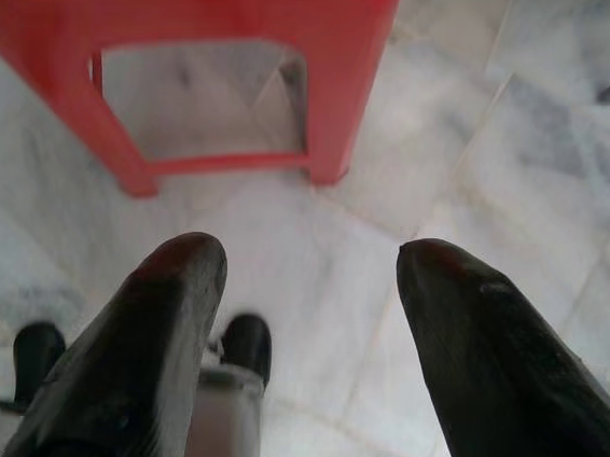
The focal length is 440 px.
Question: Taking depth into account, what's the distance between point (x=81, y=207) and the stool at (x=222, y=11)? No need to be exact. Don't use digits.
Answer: Fifty centimetres.

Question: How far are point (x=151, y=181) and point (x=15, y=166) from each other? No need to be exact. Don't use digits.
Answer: Twenty-four centimetres.

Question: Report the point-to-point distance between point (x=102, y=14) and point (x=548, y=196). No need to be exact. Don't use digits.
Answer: Sixty-seven centimetres.

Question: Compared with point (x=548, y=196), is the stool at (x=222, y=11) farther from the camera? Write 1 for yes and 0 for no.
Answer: 0

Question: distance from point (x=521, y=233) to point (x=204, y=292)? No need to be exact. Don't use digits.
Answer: Sixty-nine centimetres.

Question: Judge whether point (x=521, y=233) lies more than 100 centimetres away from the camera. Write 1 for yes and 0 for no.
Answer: 0

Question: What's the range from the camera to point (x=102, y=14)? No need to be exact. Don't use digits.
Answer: Twenty-two centimetres.

